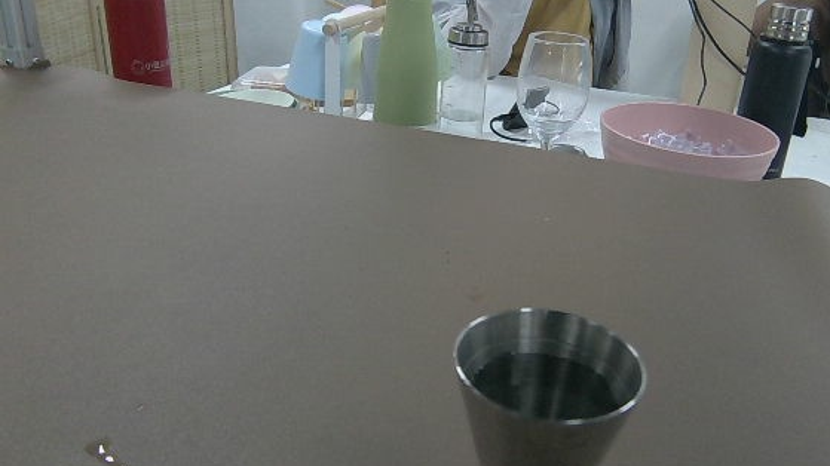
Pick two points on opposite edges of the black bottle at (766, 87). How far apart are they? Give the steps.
Actual size ≈ 6.8 cm
Opposite edges: (744, 82), (800, 96)
Size in the image = √((800 - 744)² + (96 - 82)²) = 58 px
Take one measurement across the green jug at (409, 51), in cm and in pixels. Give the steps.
Actual size ≈ 5.8 cm
Opposite edges: (378, 50), (433, 53)
Size in the image = √((433 - 378)² + (53 - 50)²) = 55 px
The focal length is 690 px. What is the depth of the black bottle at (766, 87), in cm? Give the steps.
Depth = focal length × actual size / size in the image = 690 × 6.8 / 58 = 80.9 cm
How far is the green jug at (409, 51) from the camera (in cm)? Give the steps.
Depth = focal length × actual size / size in the image = 690 × 5.8 / 55 = 72.8 cm
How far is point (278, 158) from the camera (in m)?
0.595
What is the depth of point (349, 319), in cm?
38.1
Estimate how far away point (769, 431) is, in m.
0.322
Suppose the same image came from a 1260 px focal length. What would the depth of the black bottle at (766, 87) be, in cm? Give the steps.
Depth = focal length × actual size / size in the image = 1260 × 6.8 / 58 = 147.7 cm
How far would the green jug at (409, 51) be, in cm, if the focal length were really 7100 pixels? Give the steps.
Depth = focal length × actual size / size in the image = 7100 × 5.8 / 55 = 748.7 cm
